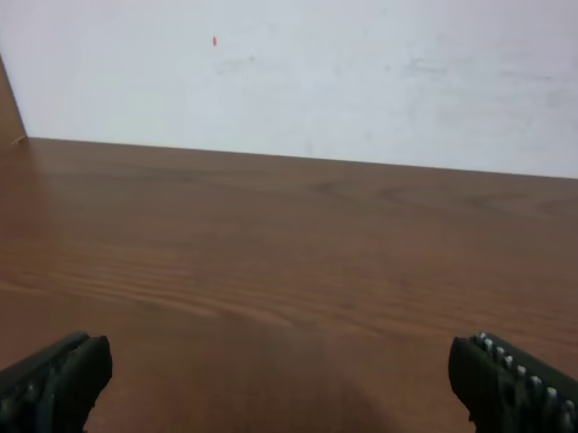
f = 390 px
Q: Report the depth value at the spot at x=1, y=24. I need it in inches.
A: The depth is 22.8 inches.
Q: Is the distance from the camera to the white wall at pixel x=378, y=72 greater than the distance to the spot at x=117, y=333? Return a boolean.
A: true
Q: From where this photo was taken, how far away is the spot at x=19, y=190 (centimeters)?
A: Close to 50.6 centimeters.
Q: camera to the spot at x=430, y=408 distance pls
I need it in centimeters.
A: Estimated at 26.3 centimeters.
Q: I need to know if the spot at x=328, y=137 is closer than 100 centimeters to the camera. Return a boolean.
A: true
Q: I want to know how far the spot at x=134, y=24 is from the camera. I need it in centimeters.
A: It's 55.5 centimeters away.
